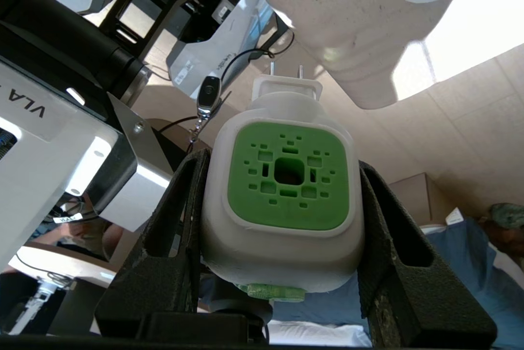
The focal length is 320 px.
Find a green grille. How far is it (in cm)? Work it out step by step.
Location: (288, 193)
Edge pixels: (230, 169), (348, 183)
Span in pixels = sqrt((348 - 230)^2 + (183 - 169)^2) = 119 px
True span: about 3.6 cm
Depth = focal length * true span / span in pixels = 320 * 3.6 / 119 = 9.7 cm
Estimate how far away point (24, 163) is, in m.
0.28
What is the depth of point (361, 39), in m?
0.23
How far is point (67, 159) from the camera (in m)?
0.30
